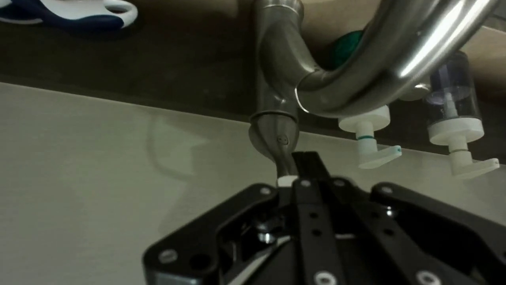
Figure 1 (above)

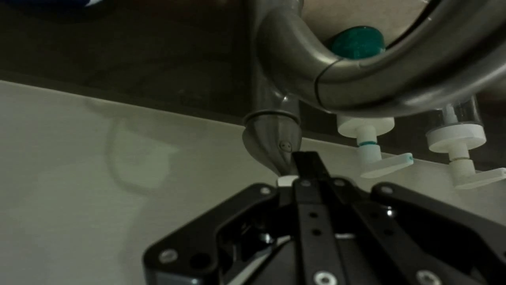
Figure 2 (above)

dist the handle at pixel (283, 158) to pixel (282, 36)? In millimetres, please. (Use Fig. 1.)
Around 114 millimetres.
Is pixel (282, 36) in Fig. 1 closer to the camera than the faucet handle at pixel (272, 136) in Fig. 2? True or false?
False.
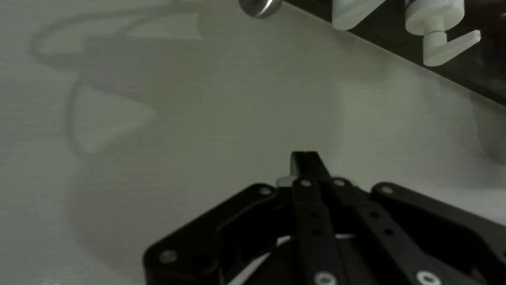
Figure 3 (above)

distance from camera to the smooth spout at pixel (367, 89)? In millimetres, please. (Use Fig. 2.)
Around 126 millimetres.
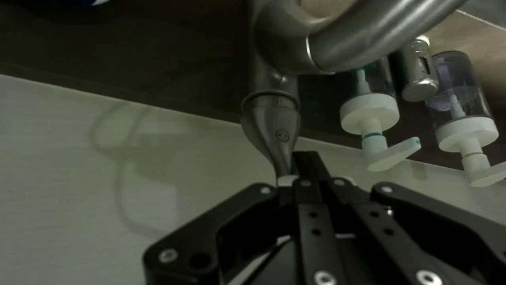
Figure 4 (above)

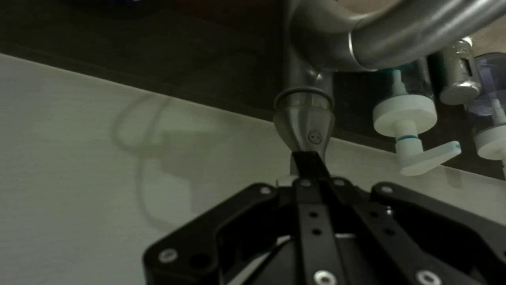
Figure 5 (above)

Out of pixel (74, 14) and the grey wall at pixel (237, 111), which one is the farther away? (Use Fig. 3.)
The grey wall at pixel (237, 111).
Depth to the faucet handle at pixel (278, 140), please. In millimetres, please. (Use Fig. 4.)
Around 213 millimetres.
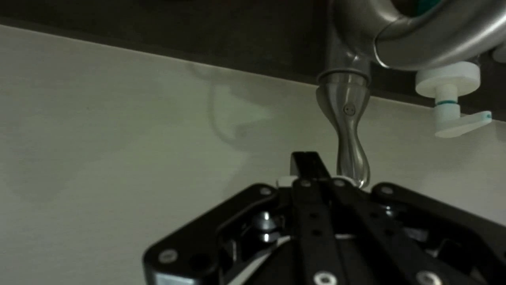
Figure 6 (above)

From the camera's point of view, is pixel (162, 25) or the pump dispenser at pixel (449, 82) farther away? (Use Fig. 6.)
Pixel (162, 25).
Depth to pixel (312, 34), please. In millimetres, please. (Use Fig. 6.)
Around 372 millimetres.
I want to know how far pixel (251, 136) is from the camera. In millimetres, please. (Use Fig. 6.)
Around 365 millimetres.
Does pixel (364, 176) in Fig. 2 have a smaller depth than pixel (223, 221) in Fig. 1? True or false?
False.
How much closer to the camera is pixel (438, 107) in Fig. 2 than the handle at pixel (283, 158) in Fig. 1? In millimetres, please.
148 millimetres.
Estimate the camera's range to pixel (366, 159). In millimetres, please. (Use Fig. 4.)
Around 288 millimetres.
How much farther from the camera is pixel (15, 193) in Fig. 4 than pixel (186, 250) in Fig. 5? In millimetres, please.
161 millimetres.
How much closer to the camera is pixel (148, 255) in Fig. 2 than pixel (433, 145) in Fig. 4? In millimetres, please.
325 millimetres.
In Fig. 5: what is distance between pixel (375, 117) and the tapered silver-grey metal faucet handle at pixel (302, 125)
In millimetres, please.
Around 126 millimetres.
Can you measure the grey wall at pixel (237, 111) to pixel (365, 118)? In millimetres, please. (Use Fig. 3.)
Around 196 millimetres.
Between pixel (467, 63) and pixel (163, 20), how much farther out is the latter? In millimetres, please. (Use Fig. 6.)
Around 68 millimetres.
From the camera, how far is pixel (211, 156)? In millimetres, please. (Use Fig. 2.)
Around 325 millimetres.
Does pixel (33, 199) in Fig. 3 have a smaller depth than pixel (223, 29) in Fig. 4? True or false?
True.
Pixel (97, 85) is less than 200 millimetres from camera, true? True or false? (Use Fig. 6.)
False.
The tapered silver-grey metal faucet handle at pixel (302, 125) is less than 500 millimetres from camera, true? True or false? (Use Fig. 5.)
True.
